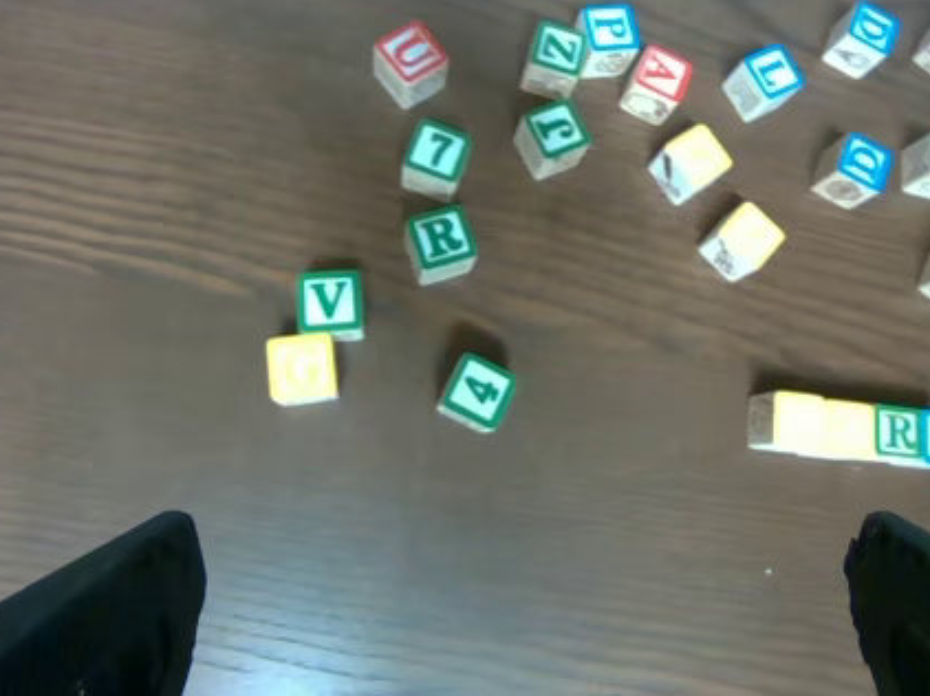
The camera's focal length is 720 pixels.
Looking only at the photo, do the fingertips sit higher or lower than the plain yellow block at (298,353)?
lower
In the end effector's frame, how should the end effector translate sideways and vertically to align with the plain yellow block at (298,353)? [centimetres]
10.7 cm to the left and 10.2 cm down
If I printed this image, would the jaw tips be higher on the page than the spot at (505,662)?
yes
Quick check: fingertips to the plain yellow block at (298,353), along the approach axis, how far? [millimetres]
about 227 mm
